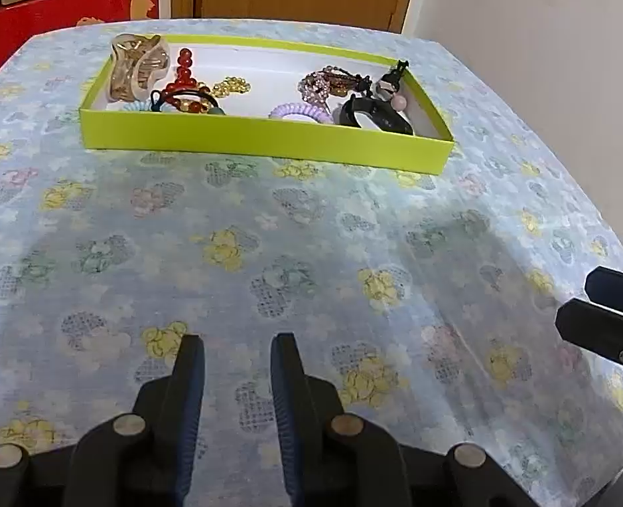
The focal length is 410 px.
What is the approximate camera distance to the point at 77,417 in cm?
14.4

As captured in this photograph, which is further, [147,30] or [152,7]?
[152,7]

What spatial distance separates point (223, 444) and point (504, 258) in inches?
8.74

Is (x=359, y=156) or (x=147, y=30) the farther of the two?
(x=147, y=30)

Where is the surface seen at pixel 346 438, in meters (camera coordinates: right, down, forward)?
(0.008, 0.037, 0.076)

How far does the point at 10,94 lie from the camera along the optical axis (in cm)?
28.4

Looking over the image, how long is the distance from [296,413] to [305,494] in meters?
0.02

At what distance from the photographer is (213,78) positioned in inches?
13.63

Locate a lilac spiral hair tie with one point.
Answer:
[298, 109]

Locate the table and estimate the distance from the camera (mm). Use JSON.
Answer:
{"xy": [241, 263], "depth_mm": 219}

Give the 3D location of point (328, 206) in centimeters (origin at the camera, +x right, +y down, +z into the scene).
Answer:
(1.1, -3.0, 26.3)

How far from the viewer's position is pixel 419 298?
231mm

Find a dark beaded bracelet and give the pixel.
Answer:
[331,84]

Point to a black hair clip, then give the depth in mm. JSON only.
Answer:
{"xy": [371, 108], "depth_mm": 341}

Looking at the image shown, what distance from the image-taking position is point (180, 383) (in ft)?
0.30

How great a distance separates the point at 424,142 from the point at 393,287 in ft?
0.40

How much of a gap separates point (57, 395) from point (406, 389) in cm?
16.5

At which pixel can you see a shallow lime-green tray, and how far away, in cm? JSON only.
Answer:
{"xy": [255, 135], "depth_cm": 26.7}

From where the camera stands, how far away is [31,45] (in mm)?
356

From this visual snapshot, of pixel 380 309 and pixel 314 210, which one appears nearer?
pixel 380 309

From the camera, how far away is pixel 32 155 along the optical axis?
238 mm

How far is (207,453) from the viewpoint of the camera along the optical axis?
5.96 inches
